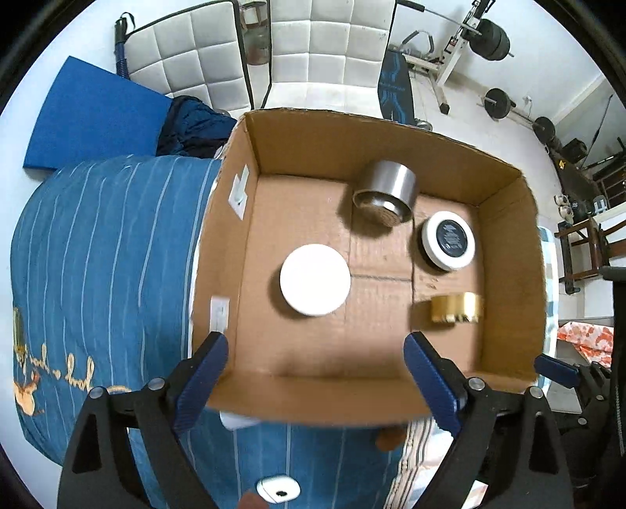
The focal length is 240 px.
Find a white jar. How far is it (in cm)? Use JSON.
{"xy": [315, 284], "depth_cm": 22.2}
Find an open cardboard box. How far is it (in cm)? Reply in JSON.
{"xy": [508, 250], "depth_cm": 23.2}
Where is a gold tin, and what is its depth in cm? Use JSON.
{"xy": [456, 309], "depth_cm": 21.4}
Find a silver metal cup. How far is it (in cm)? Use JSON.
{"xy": [387, 192], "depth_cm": 21.9}
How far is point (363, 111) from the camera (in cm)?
68.7
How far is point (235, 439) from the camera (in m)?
0.227
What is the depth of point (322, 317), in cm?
25.7
